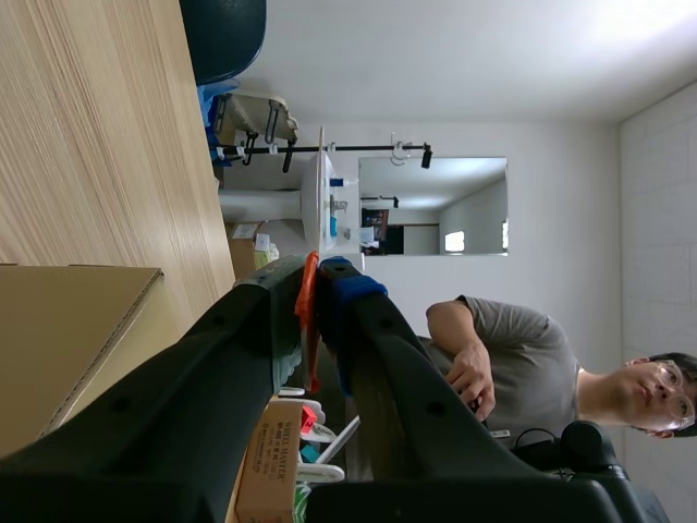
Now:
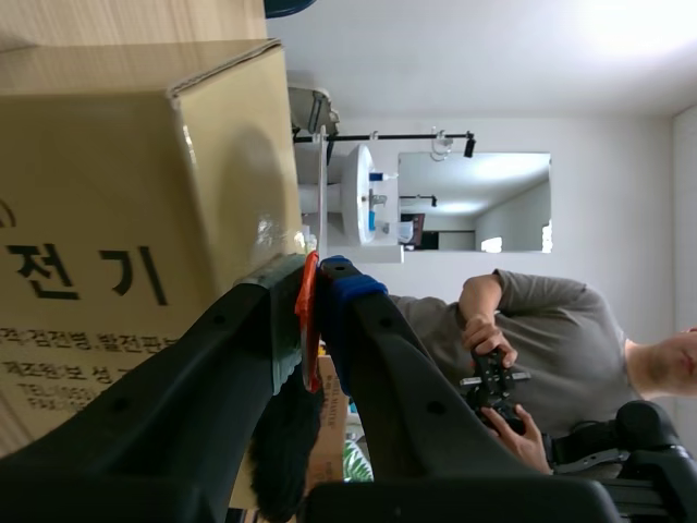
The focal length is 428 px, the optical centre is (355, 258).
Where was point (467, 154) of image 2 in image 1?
[424, 165]
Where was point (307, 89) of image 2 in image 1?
[264, 98]
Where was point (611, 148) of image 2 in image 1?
[563, 153]
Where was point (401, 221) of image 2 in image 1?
[362, 227]
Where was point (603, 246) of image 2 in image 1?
[557, 248]
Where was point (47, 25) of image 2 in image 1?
out of view
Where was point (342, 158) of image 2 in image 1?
[302, 164]
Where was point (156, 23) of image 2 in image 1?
[58, 164]
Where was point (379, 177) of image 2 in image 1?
[340, 182]
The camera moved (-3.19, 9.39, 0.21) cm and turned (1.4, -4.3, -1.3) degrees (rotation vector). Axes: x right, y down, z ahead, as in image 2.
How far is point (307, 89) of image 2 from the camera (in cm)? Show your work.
Same point in image 1: (264, 98)
Lens distortion: small
Corrected for the turn = (264, 98) rotated by (-1.4, 4.3, 1.3) degrees = (301, 110)
Parallax in y = 110 - 89 = 21 px
Pixels from centre = 110 - 258 = -148 px
Depth = (focal length * move down - pixels from centre * move ahead) / parallax = (428 * 9.39 - (-148) * 0.21) / 21 = (4018.92 - (-31.08)) / 21 = 4050 / 21 = 192.9 cm
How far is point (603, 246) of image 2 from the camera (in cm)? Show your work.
Same point in image 1: (557, 248)
Lens distortion: small
Corrected for the turn = (557, 248) rotated by (-1.4, 4.3, 1.3) degrees = (598, 263)
Parallax in y = 263 - 246 = 17 px
Pixels from centre = 263 - 258 = 5 px
Depth = (focal length * move down - pixels from centre * move ahead) / parallax = (428 * 9.39 - 5 * 0.21) / 17 = (4018.92 - 1.05) / 17 = 4017.87 / 17 = 236.3 cm
